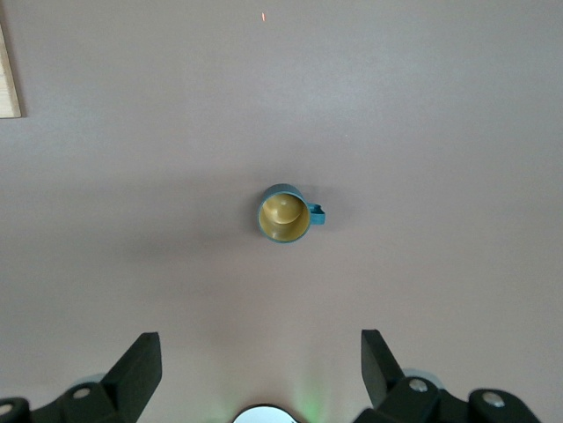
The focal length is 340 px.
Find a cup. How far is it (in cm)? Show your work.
Position in the image: (286, 216)
Opposite edges: (260, 227), (304, 201)
Apparent size = sqrt((304 - 260)^2 + (227 - 201)^2) = 51 px
Actual size ≈ 8.9 cm
Depth = focal length * actual size / apparent size = 340 * 8.9 / 51 = 59.3 cm
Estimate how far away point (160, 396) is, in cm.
70.3
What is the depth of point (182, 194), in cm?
60.1
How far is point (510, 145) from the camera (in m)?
0.58
